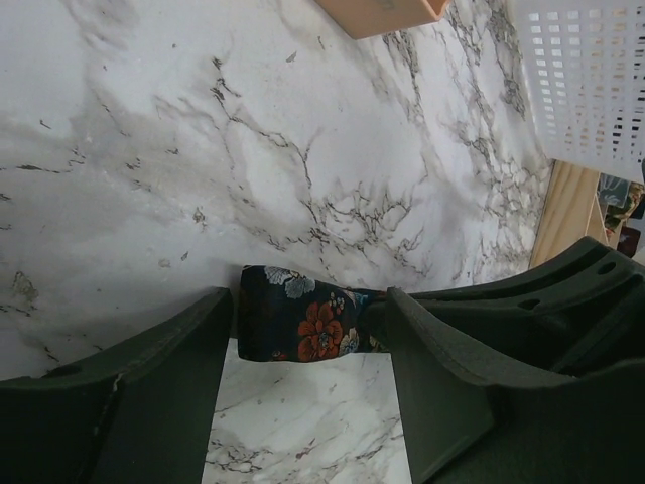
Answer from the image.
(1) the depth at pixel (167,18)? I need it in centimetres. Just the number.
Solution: 12.1
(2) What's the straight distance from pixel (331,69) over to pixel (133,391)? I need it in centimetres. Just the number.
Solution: 15.3
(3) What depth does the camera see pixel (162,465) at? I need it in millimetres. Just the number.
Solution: 87
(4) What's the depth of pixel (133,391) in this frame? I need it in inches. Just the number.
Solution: 2.9
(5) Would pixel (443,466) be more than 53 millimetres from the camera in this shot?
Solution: Yes.
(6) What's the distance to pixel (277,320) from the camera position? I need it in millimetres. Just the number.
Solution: 142
